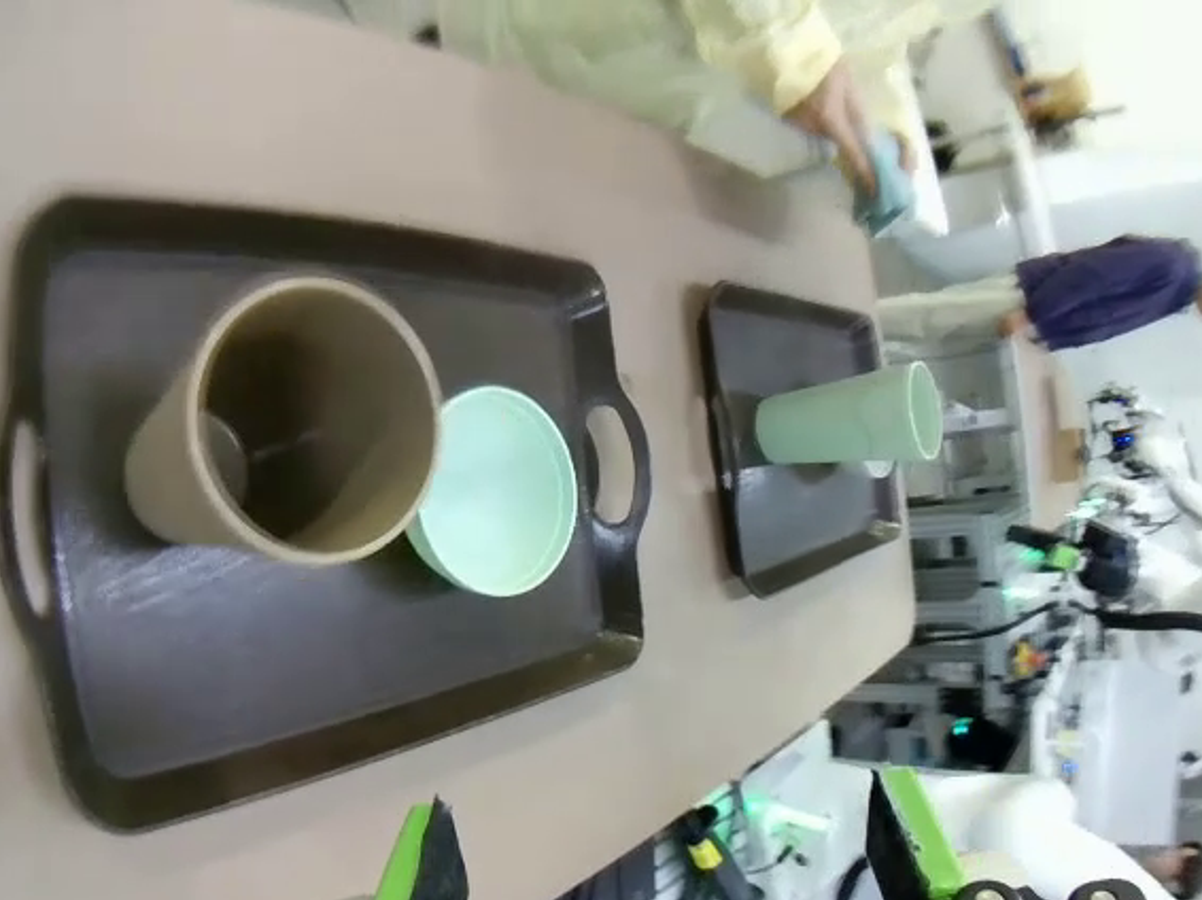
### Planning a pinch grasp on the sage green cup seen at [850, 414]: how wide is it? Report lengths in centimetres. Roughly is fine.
8 centimetres

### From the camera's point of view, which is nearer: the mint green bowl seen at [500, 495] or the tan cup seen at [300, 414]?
The tan cup

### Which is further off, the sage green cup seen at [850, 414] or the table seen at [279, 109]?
The sage green cup

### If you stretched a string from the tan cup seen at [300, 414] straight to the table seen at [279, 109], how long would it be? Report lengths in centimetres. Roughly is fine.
20 centimetres

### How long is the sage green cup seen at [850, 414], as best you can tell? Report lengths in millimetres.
180 millimetres

